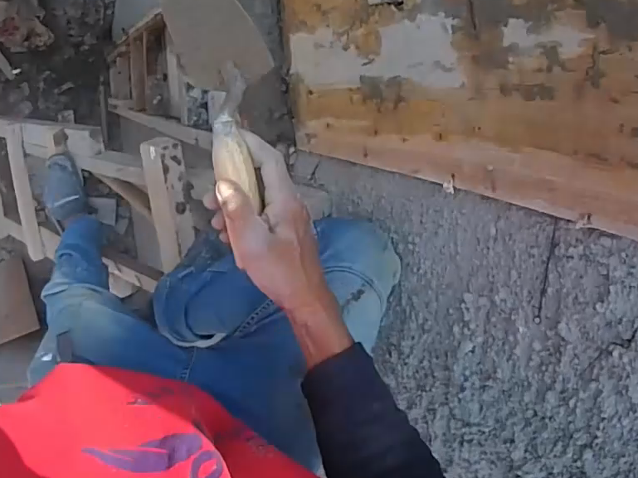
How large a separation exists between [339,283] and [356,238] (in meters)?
0.06

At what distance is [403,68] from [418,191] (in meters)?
0.14

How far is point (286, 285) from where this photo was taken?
0.40 meters

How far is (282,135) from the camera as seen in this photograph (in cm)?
79.6

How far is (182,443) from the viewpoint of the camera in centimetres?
33.1

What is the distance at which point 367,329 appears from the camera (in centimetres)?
57.3

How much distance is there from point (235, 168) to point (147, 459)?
23.5 centimetres

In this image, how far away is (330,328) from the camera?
0.40 meters

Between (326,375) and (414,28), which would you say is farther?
(414,28)

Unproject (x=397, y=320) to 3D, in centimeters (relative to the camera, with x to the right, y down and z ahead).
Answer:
(10.0, 10.2, 63.7)

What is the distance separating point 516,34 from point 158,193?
25.25 inches

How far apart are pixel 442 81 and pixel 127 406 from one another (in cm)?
40.8

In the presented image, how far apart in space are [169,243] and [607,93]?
0.74m

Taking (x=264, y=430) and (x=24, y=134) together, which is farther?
(x=24, y=134)

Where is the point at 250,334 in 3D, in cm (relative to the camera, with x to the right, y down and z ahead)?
(-7.9, 11.1, 58.9)

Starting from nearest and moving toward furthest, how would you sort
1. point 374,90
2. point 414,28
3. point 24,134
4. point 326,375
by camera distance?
point 326,375 → point 414,28 → point 374,90 → point 24,134

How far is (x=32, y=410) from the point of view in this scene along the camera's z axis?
1.030ft

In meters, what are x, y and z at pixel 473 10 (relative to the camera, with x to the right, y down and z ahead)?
(0.141, -0.203, 0.410)

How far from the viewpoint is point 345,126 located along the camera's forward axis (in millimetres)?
649

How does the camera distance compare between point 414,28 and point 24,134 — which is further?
point 24,134

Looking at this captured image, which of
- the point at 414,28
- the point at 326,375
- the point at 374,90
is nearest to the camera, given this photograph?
the point at 326,375

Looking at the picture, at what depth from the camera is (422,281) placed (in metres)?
0.58

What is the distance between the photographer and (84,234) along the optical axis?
3.391 feet
